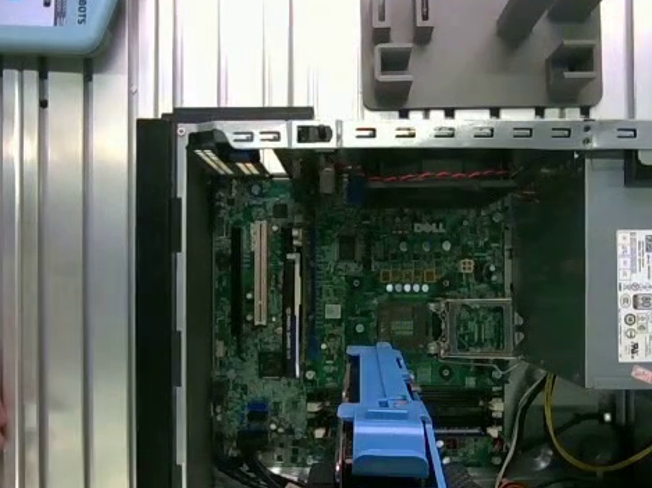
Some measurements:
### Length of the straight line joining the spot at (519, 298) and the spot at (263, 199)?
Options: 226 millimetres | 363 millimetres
226 millimetres

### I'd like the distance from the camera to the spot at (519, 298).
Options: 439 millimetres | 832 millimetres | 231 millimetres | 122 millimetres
439 millimetres

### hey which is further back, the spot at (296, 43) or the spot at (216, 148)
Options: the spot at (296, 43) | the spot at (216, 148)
the spot at (296, 43)

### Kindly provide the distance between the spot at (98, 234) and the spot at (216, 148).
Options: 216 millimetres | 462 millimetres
216 millimetres

